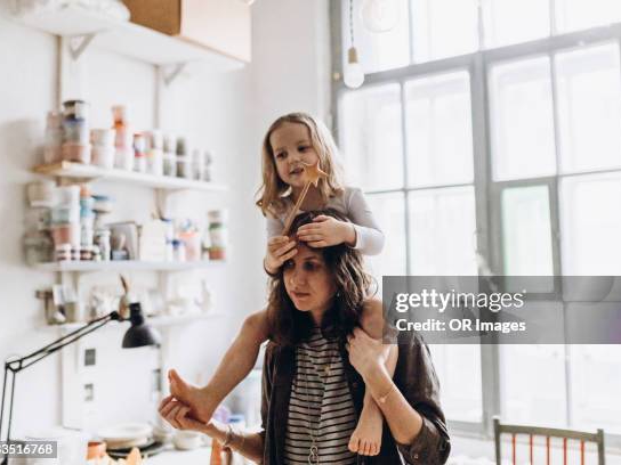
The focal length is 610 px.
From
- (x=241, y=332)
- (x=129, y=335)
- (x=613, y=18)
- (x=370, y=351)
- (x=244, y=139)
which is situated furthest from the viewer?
(x=244, y=139)

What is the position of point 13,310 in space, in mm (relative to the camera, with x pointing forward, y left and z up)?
(2233, 1080, -284)

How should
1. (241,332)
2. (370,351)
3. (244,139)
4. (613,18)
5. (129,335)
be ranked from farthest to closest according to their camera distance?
(244,139) → (613,18) → (129,335) → (241,332) → (370,351)

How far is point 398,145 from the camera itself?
300 cm

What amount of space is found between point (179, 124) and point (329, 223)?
6.28ft

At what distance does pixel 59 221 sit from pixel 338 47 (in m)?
1.73

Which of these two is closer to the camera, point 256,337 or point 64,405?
point 256,337

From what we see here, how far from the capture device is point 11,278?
2233 millimetres

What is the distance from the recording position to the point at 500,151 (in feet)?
9.04

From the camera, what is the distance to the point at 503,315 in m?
2.40

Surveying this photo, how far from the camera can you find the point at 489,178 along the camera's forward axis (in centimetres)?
273

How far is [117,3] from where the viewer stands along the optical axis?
228 cm

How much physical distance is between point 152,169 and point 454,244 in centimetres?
140

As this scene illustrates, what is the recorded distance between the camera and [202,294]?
291 cm

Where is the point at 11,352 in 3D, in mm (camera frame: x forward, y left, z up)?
(2225, 1081, -436)

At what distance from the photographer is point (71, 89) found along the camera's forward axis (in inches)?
96.3

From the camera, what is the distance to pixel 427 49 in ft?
9.67

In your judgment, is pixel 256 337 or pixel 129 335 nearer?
pixel 256 337

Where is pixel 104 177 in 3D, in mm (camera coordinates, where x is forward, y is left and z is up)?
(2387, 802, 216)

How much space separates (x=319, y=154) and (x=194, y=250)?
4.37 ft

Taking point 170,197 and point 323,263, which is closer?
point 323,263

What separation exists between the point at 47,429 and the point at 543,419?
1987 millimetres

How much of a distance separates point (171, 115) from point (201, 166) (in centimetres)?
30
